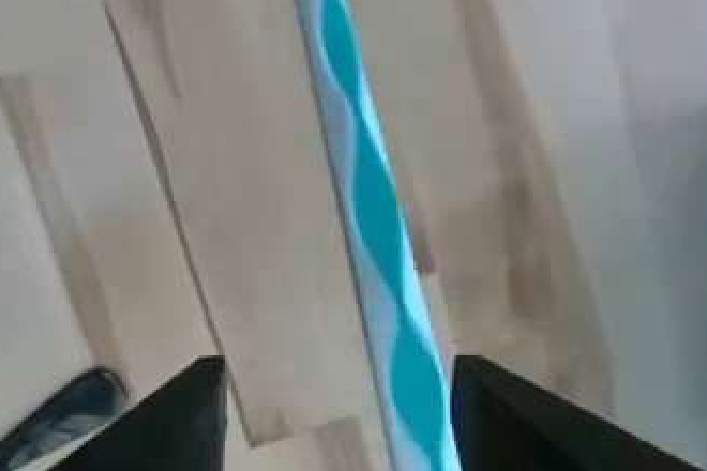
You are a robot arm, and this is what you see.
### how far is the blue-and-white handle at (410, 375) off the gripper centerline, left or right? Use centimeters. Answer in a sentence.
The left/right displacement of the blue-and-white handle at (410, 375) relative to the tool tip is 1.2 centimeters to the right.

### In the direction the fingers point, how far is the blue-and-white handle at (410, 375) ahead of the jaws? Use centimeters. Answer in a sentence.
The approach depth from the fingertips to the blue-and-white handle at (410, 375) is about 2.0 centimeters.

